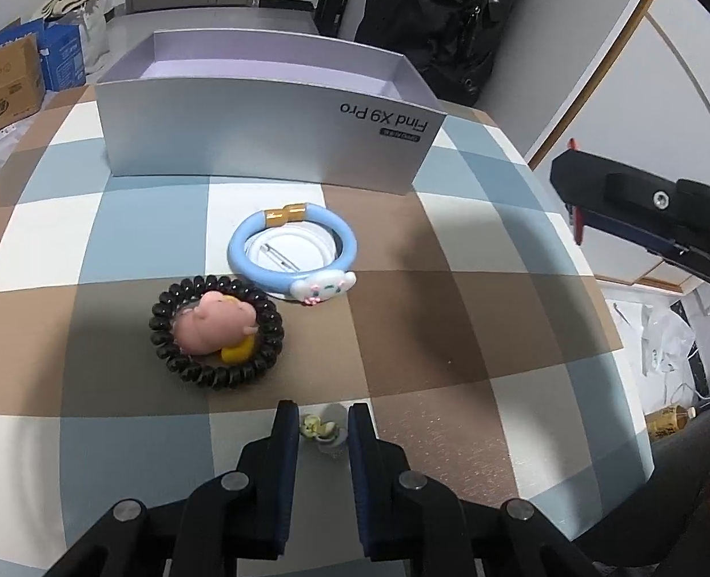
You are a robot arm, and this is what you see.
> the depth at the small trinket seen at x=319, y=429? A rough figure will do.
The z-distance from the camera to the small trinket seen at x=319, y=429 is 12 cm.
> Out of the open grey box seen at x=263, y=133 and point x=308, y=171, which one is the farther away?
For the open grey box seen at x=263, y=133 versus point x=308, y=171, the deeper object is point x=308, y=171.
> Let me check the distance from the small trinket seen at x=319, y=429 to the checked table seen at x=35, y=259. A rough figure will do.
As the crow flies, the small trinket seen at x=319, y=429 to the checked table seen at x=35, y=259 is 16 cm.
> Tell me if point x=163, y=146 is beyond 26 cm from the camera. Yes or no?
No
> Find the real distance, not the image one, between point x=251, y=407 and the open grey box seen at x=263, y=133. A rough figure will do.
Point x=251, y=407 and the open grey box seen at x=263, y=133 are 13 cm apart.
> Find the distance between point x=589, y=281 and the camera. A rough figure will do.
The z-distance from the camera to point x=589, y=281 is 23 cm.
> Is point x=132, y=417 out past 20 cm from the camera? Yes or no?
No
